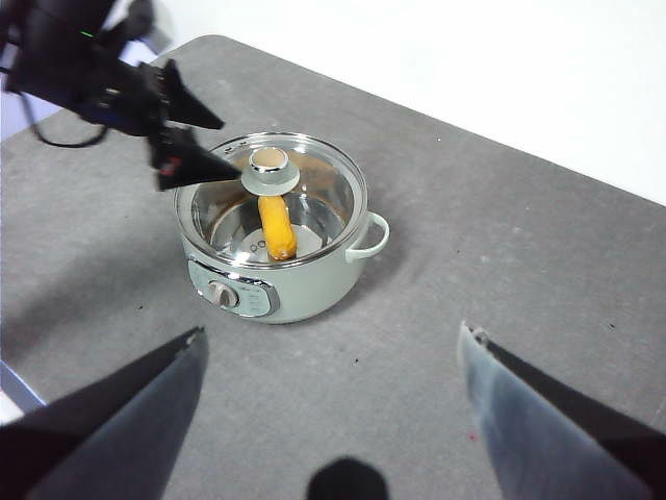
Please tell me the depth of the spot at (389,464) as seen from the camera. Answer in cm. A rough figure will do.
Depth: 51 cm.
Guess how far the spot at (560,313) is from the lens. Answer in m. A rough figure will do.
About 0.64 m from the camera.
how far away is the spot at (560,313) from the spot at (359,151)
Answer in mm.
It comes to 424 mm.
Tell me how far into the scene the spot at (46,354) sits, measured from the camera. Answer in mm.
About 582 mm from the camera.
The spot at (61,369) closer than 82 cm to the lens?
Yes
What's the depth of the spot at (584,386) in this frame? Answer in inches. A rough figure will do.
The spot at (584,386) sits about 23 in away.
